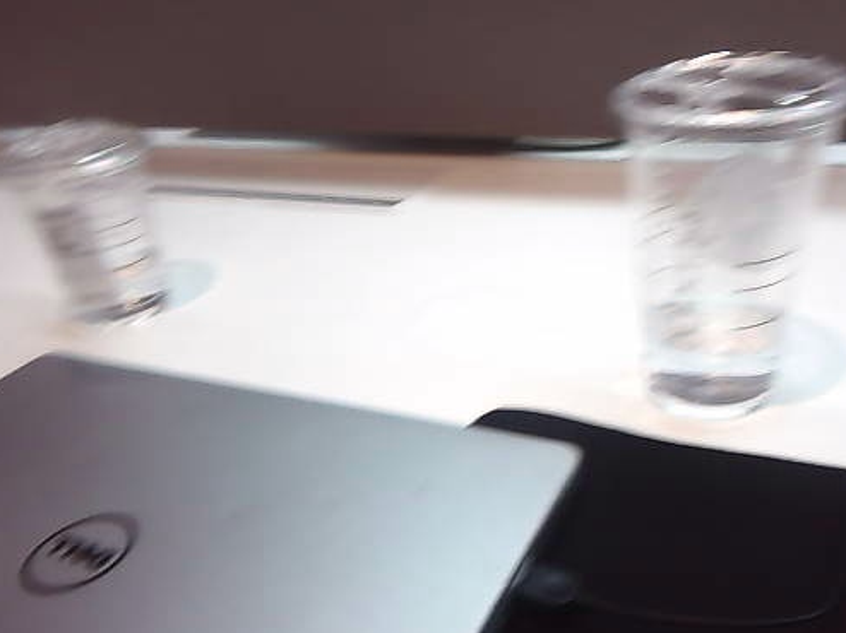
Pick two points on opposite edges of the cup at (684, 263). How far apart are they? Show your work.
Real size ~ 15.9 cm
Edge pixels: (647, 387), (749, 53)
Apparent size = sqrt((749 - 647)**2 + (387 - 53)**2) = 349 px
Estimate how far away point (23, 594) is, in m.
0.280
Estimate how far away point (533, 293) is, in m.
0.511
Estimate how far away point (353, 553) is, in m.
0.283
